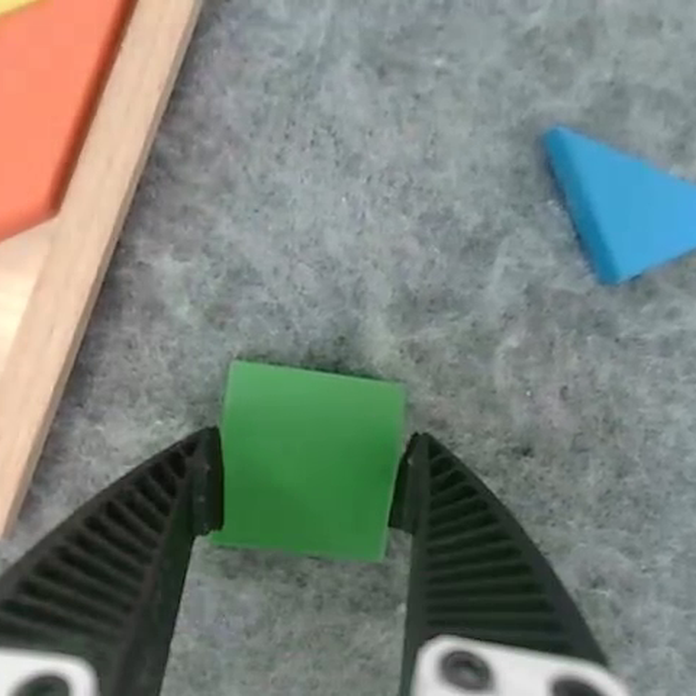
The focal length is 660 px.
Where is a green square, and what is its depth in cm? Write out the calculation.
Location: (312, 457)
Edge pixels: (298, 553), (320, 372)
Span in pixels = sqrt((320 - 298)**2 + (553 - 372)**2) = 182 px
Actual span ~ 3.6 cm
Depth = focal length * actual span / span in pixels = 660 * 3.6 / 182 = 13.1 cm
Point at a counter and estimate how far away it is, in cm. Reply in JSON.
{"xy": [405, 189], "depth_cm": 14.1}
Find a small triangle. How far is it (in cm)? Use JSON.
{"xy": [637, 218], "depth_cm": 13.6}
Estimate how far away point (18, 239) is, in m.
0.134
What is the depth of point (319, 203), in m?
0.140
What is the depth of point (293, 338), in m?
0.140
